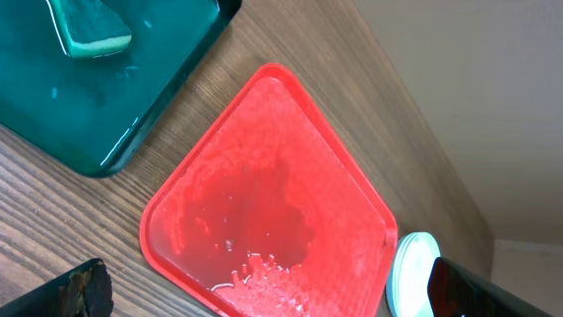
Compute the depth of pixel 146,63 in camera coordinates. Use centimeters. 31.6 cm
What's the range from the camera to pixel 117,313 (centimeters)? 27.8 cm
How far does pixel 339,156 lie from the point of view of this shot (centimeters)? 50.9 cm
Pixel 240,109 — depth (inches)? 15.4 in
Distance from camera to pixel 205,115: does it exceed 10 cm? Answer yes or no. yes
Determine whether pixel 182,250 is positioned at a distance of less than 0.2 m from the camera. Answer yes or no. no
